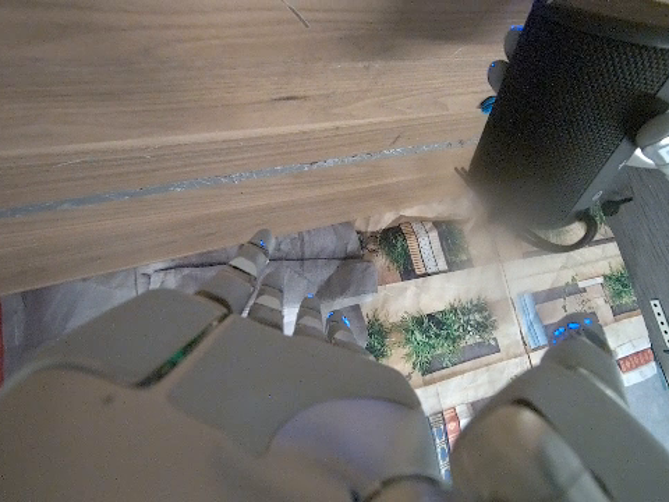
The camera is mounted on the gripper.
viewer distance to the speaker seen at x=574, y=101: 15.0cm
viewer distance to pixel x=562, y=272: 80.5cm
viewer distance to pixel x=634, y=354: 81.7cm
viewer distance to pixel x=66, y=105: 22.0cm
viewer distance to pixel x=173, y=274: 56.2cm
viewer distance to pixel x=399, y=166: 48.8cm
